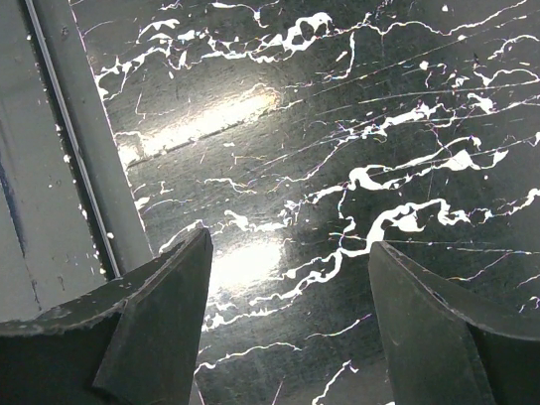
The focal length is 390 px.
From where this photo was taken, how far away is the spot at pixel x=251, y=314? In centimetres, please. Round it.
Approximately 31 centimetres

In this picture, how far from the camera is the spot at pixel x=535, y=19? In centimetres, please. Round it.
Approximately 28 centimetres

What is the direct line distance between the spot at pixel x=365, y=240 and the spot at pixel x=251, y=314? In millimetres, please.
Approximately 106 millimetres

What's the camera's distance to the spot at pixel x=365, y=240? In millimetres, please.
Approximately 296 millimetres

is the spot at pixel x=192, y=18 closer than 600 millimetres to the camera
Yes

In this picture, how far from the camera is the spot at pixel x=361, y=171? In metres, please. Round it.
Approximately 0.30 metres

